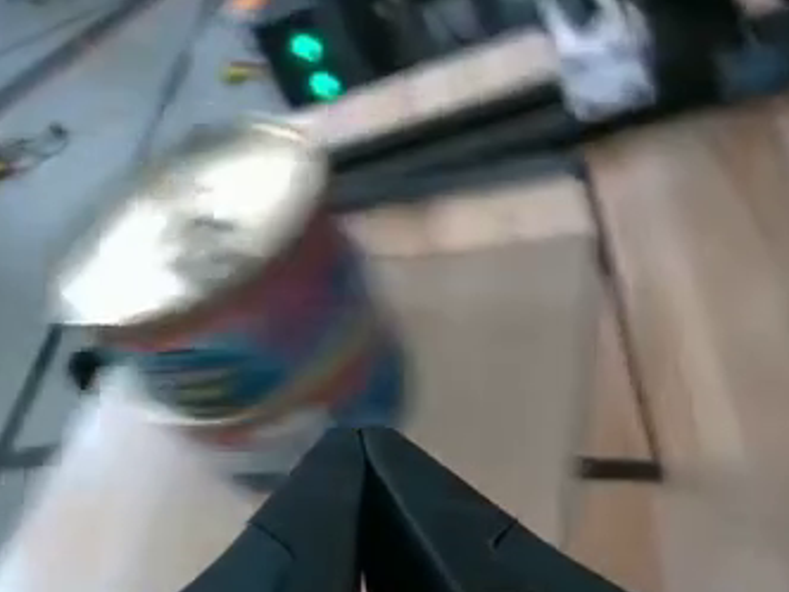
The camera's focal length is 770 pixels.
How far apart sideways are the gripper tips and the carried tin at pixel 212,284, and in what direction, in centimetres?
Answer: left 3.1
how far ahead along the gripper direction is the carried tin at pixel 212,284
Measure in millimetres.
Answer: 87
